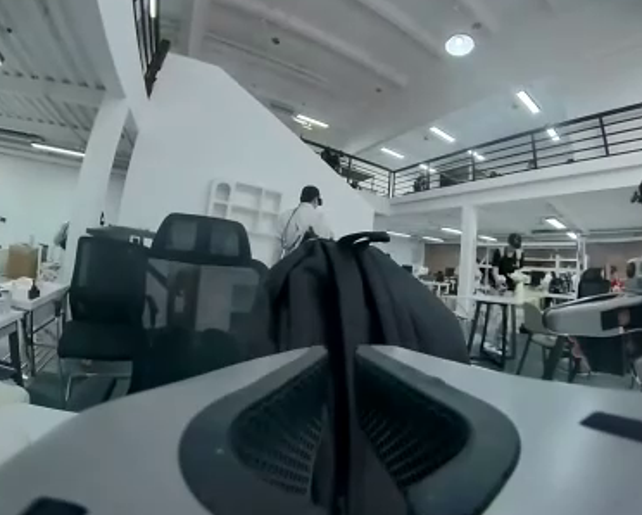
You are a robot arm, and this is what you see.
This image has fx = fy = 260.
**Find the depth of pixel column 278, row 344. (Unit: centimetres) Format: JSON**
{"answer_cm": 26.3}

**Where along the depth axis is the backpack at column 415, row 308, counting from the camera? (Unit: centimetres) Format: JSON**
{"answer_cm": 31.5}

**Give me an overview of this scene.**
This is a large, white-walled indoor workspace with tables, dark office chairs and an upper level behind a black railing. A black bag sits in the foreground, and a person in a light top stands beyond it near a white wall. Another person is by a table further back on the right.

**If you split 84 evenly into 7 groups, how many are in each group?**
Each group has 12, because 84 divided by 7 is 12.

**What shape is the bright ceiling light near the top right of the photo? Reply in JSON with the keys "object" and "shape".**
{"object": "ceiling light", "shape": "round"}

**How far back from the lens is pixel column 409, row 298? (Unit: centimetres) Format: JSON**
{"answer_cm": 32.1}

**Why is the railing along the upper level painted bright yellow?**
It isn't yellow; the railing is black.

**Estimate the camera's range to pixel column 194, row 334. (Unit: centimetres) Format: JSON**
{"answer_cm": 88.4}

